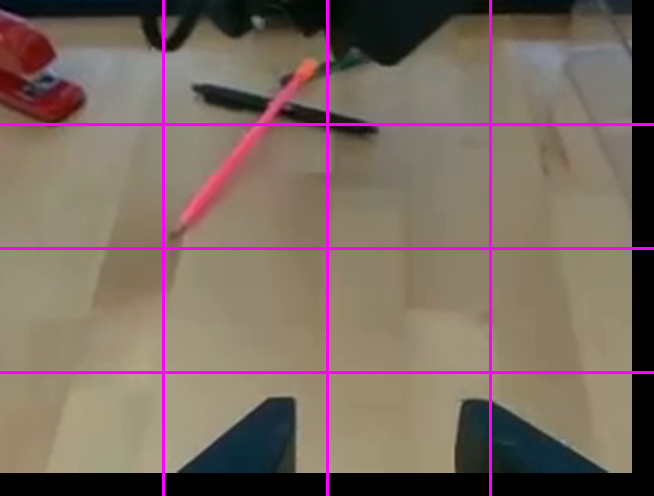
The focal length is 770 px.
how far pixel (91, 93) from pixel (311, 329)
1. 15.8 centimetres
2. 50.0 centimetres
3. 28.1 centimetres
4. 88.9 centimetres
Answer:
3. 28.1 centimetres
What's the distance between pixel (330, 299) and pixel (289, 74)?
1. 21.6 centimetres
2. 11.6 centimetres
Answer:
1. 21.6 centimetres
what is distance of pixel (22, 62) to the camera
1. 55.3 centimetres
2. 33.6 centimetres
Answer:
1. 55.3 centimetres
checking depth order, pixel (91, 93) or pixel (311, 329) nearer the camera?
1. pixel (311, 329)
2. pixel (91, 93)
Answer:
1. pixel (311, 329)
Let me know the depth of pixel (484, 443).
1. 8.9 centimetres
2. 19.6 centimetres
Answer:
1. 8.9 centimetres
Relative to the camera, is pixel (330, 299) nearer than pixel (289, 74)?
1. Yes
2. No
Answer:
1. Yes
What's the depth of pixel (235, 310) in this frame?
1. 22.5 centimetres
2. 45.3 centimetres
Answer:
2. 45.3 centimetres
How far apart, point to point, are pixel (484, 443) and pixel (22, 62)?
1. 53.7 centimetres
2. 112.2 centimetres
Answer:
1. 53.7 centimetres
